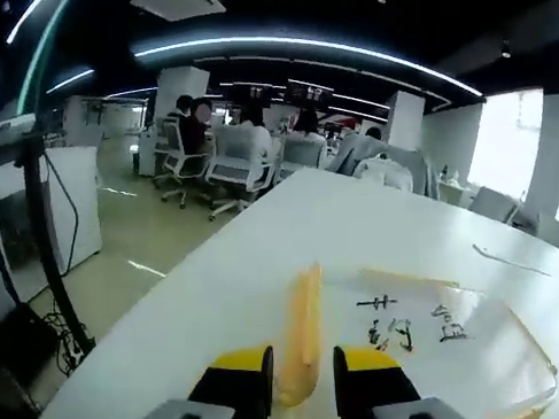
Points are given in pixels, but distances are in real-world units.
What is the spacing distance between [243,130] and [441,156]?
4.586 metres

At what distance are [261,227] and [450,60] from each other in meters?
4.307

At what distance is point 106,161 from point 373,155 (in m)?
4.517

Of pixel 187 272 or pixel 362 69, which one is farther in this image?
pixel 362 69

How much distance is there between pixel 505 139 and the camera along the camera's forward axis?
243.6 centimetres

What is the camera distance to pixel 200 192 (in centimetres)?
263.3

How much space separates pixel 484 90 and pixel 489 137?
95.3 centimetres

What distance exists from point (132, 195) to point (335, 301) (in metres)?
3.032

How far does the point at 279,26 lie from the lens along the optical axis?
10.011 ft

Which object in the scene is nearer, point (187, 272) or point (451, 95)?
point (187, 272)

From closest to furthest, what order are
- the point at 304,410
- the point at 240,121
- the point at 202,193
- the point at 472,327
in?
1. the point at 304,410
2. the point at 472,327
3. the point at 240,121
4. the point at 202,193

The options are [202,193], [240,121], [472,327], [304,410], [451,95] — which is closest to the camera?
[304,410]

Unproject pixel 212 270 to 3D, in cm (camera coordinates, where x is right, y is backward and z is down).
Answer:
(-6.1, -20.9, 5.3)

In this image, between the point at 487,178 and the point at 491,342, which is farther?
the point at 487,178

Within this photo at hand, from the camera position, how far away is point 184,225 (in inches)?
78.67

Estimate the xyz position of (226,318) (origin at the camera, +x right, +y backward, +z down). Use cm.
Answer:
(-3.8, -15.4, 7.4)

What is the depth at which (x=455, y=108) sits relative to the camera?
13.100 feet

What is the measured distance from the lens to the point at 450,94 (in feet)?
12.278

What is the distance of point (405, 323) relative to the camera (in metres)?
0.146

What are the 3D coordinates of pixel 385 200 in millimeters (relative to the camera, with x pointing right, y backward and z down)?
(288, -624, -29)

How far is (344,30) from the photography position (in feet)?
9.407

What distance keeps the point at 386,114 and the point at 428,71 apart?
194.9 centimetres

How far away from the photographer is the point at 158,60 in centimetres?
393.0
